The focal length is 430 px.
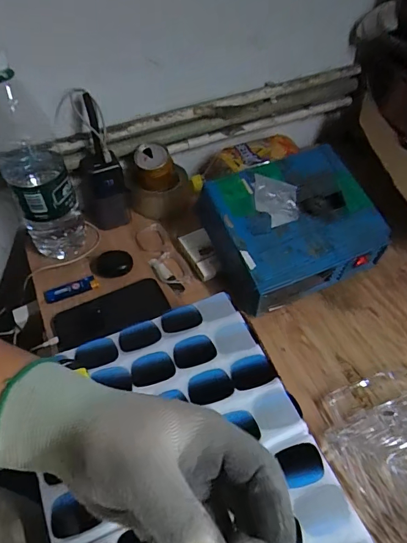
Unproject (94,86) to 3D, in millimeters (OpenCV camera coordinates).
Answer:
(-201, -342, 790)

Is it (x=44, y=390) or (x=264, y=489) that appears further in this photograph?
(x=44, y=390)

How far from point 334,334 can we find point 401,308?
0.122 m

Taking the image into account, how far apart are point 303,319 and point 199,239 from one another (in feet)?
0.731

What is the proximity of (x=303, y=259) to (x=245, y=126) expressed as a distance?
0.352 m

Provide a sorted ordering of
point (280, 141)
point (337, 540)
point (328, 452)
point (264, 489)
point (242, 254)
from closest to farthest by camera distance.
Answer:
point (264, 489), point (337, 540), point (328, 452), point (242, 254), point (280, 141)

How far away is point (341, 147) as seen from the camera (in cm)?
90.6

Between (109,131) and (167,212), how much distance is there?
6.79 inches

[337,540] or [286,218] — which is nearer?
[337,540]

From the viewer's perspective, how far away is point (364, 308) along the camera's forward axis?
0.665m

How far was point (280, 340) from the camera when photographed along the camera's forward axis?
61.2 centimetres

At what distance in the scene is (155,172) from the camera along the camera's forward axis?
72.6 cm

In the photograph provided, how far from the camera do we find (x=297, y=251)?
601 mm

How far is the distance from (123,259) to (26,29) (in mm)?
399

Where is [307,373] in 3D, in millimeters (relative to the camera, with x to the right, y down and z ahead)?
(145, 142, 594)

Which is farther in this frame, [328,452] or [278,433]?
[328,452]

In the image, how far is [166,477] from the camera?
208 mm

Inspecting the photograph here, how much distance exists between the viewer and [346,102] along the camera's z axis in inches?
35.11

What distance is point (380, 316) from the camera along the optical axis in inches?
25.72

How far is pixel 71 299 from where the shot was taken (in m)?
0.686

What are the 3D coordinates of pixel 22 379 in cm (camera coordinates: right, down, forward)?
(-11.1, 6.6, 26.2)

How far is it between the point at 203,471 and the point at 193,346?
0.890ft

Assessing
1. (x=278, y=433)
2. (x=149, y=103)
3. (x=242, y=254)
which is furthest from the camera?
(x=149, y=103)
